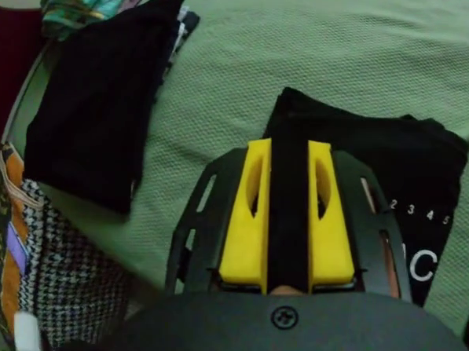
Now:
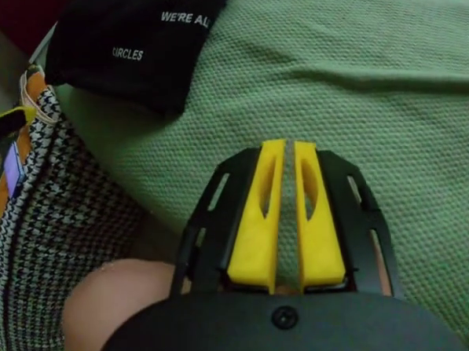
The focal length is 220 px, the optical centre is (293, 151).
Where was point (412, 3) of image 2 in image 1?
[331, 65]
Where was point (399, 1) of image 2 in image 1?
[316, 68]
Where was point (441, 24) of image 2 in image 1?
[360, 87]
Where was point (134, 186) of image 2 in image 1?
[126, 265]
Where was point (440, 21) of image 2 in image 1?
[359, 83]
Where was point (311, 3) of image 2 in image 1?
[230, 91]
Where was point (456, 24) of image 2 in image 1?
[378, 80]
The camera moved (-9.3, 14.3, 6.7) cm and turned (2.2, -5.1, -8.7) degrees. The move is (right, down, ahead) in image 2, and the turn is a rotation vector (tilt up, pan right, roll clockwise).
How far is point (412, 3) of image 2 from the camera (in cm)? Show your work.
In image 1: (331, 65)
Lens distortion: too large to triangulate
Depth ≈ 31.7 cm
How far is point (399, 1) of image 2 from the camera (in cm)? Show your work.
In image 1: (316, 68)
Lens distortion: too large to triangulate
Depth ≈ 31.8 cm
